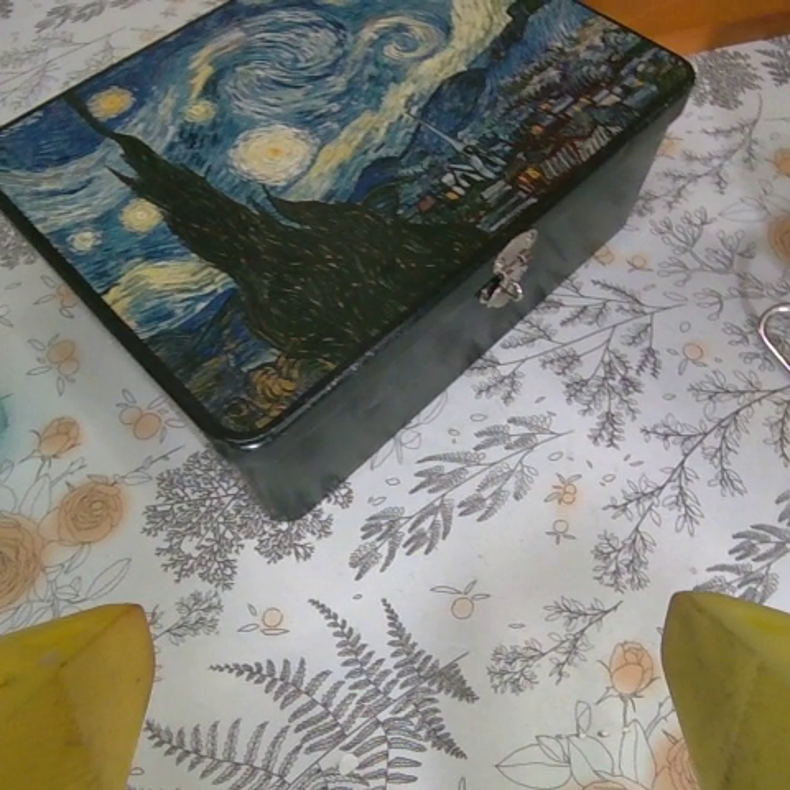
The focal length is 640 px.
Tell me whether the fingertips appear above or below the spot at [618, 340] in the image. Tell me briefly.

In the image, the fingertips are below the spot at [618, 340].

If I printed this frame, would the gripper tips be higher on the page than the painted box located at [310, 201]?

No.

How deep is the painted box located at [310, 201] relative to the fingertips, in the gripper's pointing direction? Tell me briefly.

About 16.7 cm, forward only.

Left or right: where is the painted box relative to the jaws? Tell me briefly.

That's left.

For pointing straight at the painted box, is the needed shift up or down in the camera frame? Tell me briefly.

Up, as the camera sees it.

